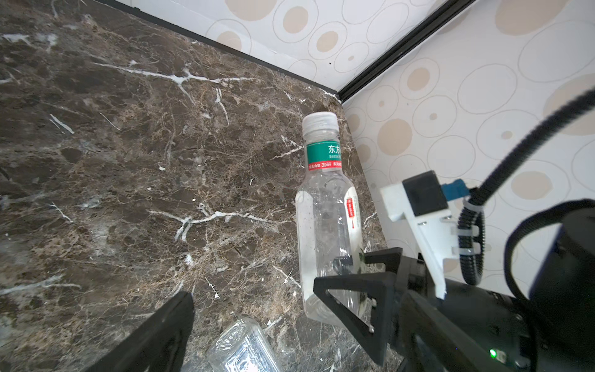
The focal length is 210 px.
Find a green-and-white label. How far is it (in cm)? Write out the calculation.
Position in the image: (323, 152)
Edge pixels: (307, 156), (340, 154)
Apparent span = sqrt((340 - 307)^2 + (156 - 154)^2) = 33 px
Actual span: about 3.6 cm
Depth = focal length * actual span / apparent span = 210 * 3.6 / 33 = 22.9 cm
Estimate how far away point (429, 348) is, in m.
0.075
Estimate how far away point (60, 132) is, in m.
0.230
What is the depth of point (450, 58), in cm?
53.4
